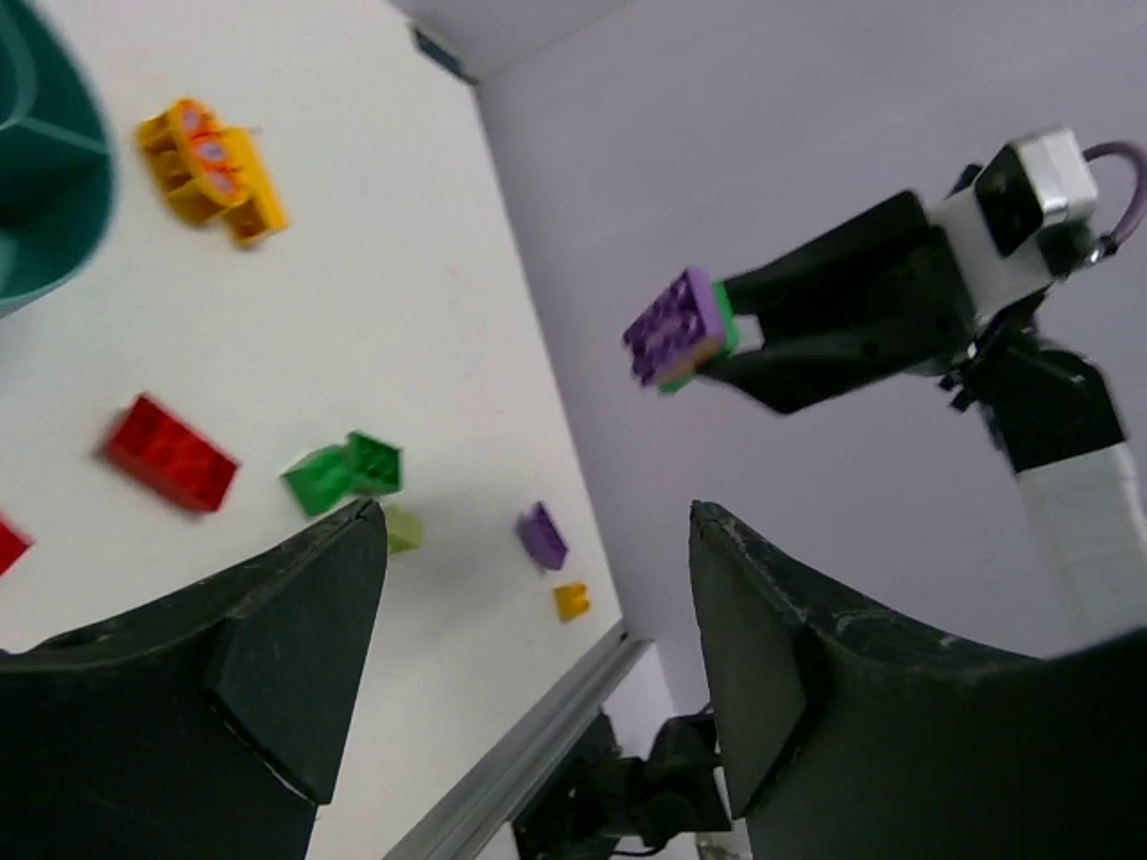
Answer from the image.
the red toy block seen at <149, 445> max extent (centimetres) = 6.1
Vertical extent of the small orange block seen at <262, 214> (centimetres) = 3.2
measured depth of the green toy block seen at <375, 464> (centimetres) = 47.6
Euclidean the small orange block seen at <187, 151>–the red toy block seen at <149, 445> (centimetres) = 17.1
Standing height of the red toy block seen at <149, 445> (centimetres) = 2.0
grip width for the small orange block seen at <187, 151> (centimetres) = 4.6
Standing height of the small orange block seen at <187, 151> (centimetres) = 3.3
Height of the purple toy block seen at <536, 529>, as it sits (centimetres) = 2.5
